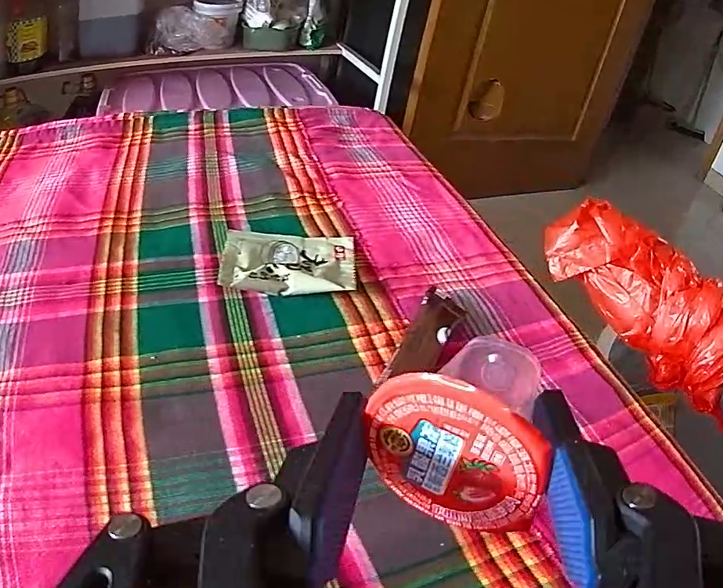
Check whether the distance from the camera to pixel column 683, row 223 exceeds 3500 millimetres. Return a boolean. False
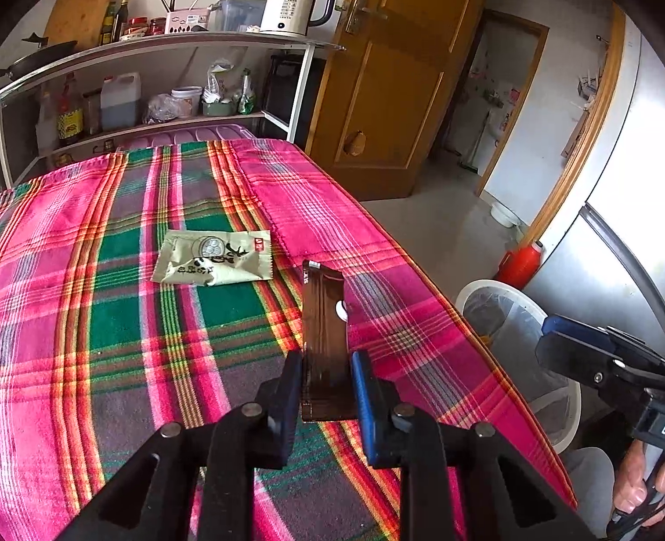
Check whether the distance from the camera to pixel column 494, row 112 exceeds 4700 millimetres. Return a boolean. False
